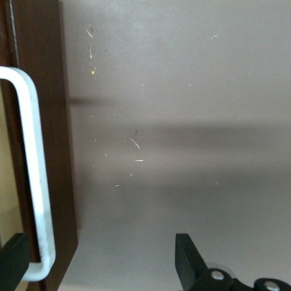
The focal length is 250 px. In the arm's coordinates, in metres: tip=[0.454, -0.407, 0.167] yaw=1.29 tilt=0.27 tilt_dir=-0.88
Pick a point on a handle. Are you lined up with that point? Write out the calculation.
Handle: pixel (32, 168)
Spot straight below the gripper: (129, 153)
Gap right in the image ~ -0.053 m
Gap up in the image ~ 0.041 m, ignoring height (the point only appears below the landing spot because of the viewpoint)
Image right, in the arm's axes = (cos(yaw), sin(yaw)) = (cos(1.29), sin(1.29)) = (0.277, 0.961)
Image up, in the arm's axes = (-sin(yaw), cos(yaw)) = (-0.961, 0.277)
Move = gap right * image right + gap up * image up = -0.053 * (0.277, 0.961) + 0.041 * (-0.961, 0.277) = (-0.054, -0.040) m
Goal = tip + move = (0.454, -0.407) + (-0.054, -0.040) = (0.400, -0.447) m
Distance to move = sqrt((-0.054)**2 + (-0.040)**2) = 0.067 m
Lined up (within 0.02 m)? 0.067 >= 0.02, so no
